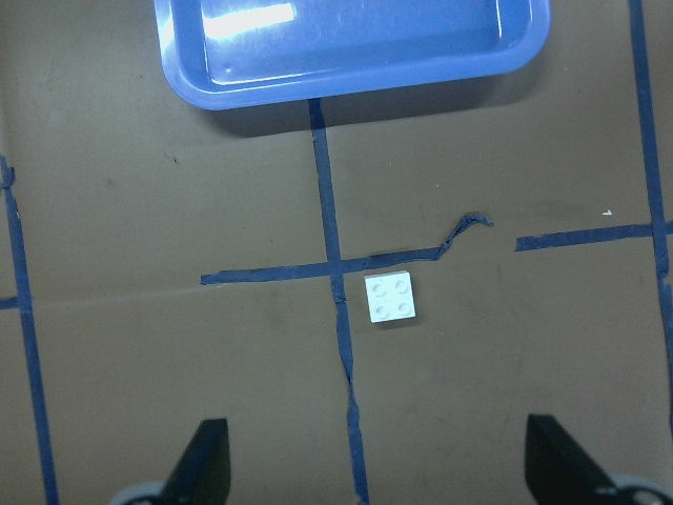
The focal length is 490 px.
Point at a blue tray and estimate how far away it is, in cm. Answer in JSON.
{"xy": [232, 53], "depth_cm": 36.1}
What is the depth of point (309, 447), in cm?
36.8
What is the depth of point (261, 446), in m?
0.369
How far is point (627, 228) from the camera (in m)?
0.357
